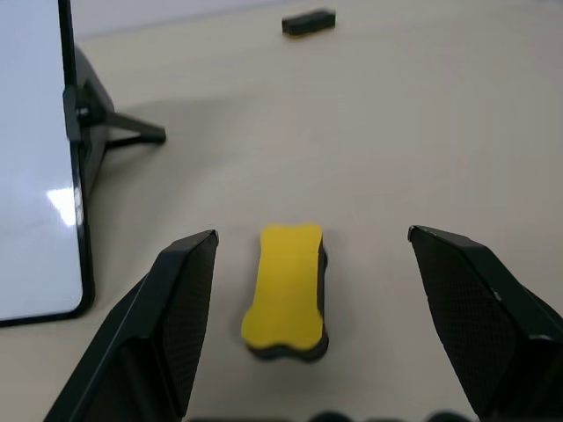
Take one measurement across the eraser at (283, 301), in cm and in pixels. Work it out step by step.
Real span ~ 6.8 cm
Edges: (282, 225), (285, 356)
Span in pixels = sqrt((285 - 282)**2 + (356 - 225)**2) = 131 px
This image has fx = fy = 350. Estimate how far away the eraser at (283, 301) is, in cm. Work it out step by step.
Distance from the camera = focal length * real span / span in pixels = 350 * 6.8 / 131 = 18.2 cm
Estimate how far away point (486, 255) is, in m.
0.074
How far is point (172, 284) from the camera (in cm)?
6.8
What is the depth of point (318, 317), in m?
0.156
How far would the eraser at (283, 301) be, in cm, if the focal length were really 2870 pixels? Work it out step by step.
Distance from the camera = focal length * real span / span in pixels = 2870 * 6.8 / 131 = 149.0 cm
